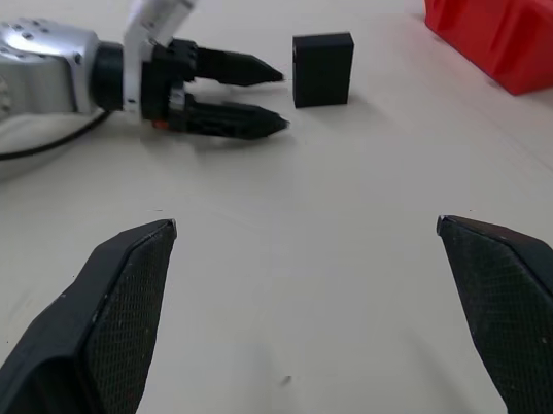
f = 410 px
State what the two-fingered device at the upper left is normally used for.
It is a robotic gripper, normally used for grasping and moving objects.
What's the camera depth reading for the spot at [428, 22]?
Around 42.4 cm.
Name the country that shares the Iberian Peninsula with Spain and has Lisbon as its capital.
That country is Portugal.
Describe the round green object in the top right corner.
The object in the top right corner is red and angular, not round and green.
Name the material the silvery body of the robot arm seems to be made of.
Metal, or metallic-looking plastic
